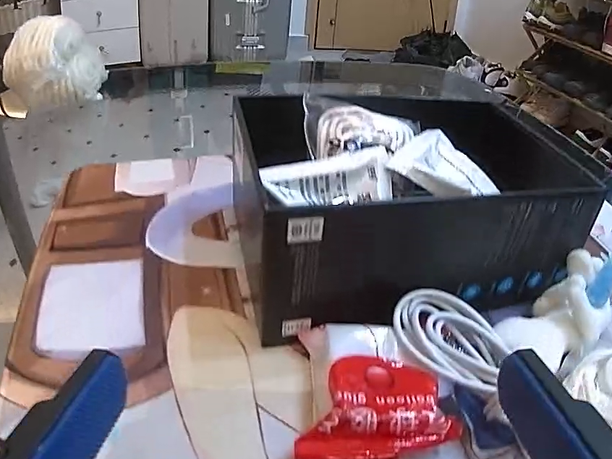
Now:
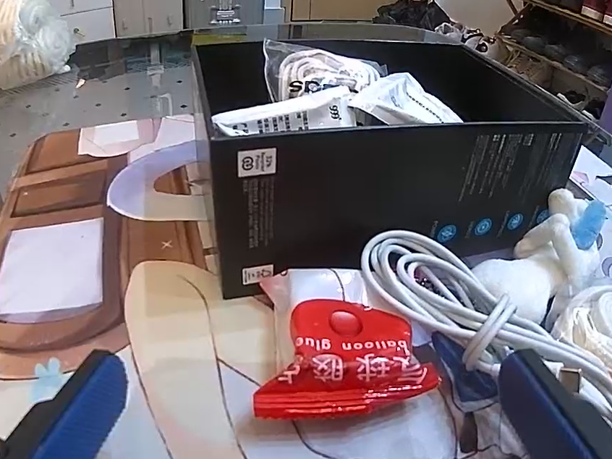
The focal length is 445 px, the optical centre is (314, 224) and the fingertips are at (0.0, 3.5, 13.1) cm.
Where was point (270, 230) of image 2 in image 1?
[311, 289]
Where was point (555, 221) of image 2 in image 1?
[572, 283]
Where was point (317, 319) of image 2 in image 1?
[354, 374]
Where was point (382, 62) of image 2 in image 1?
[415, 119]
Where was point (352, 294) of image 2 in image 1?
[385, 350]
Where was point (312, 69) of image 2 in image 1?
[350, 127]
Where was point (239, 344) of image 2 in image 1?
[277, 391]
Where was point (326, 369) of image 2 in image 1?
[362, 422]
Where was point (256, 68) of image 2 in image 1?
[295, 121]
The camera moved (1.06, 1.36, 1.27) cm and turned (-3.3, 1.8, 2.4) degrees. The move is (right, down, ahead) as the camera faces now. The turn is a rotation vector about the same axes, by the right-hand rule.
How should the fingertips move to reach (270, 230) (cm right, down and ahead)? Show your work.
In image 1: (311, 289)
Lens distortion: small
Corrected for the turn = (311, 289) rotated by (3.3, -1.8, -2.4) degrees = (299, 263)
Shift in y = 263 - 230 = 33 px
Pixels from centre = 263 - 224 = 39 px
Depth = (focal length * move down - pixels from centre * move ahead) / shift = (445 * 1.36 - 39 * 1.27) / 33 = (605.2 - 49.53) / 33 = 555.67 / 33 = 16.8 cm
Right of the camera = (x - centre x) * depth / focal length = (270 - 314) * 16.8 / 445 = -1.7 cm
Down from the camera = (y - centre y) * depth / focal length = (230 - 224) * 16.8 / 445 = 0.2 cm
Offset = (right, down, depth) - fingertips = (-1.7, 0.2, 16.8) - (0.0, 3.5, 13.1) = (-1.7, -3.3, 3.7) cm
If I closed now, would that point be between the fingertips? no
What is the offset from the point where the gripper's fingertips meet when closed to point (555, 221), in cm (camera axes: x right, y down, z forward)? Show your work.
In image 1: (572, 283)
Lens distortion: too large to triangulate
Depth: about 18.6 cm
Right of the camera: about 11.2 cm
Down from the camera: about -0.1 cm
Offset = (right, down, depth) - fingertips = (11.2, -0.1, 18.6) - (0.0, 3.5, 13.1) = (11.2, -3.6, 5.5) cm
If I closed now, would that point be between the fingertips? no
